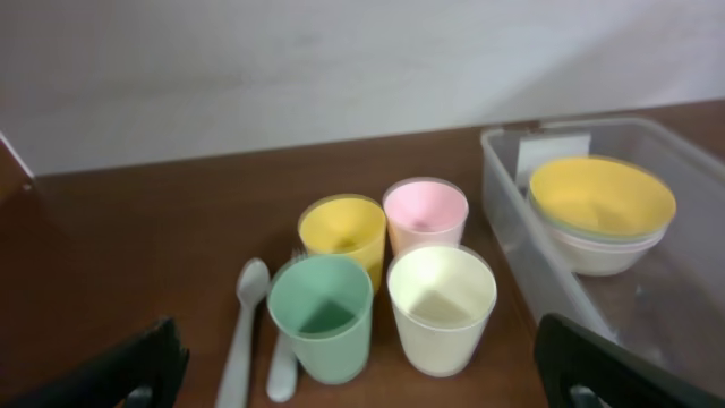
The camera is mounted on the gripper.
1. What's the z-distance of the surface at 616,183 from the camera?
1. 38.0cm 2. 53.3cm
1
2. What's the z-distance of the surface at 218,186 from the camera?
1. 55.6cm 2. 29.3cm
1
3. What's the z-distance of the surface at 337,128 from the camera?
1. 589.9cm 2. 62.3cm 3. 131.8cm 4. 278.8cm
2
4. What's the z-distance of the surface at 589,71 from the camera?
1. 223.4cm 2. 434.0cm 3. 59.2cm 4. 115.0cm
3
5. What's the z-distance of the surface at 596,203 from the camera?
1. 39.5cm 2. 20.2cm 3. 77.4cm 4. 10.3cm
1
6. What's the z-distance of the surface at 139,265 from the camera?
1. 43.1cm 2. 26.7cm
1
